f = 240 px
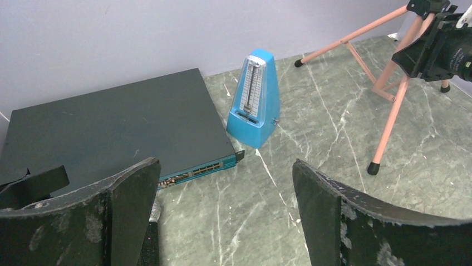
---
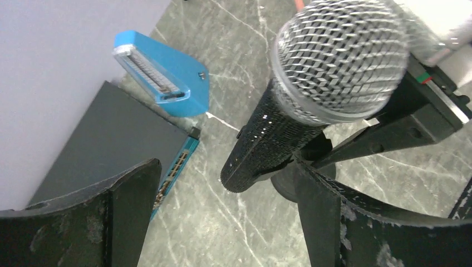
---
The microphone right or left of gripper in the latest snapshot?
Right.
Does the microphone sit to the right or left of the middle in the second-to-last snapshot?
Left.
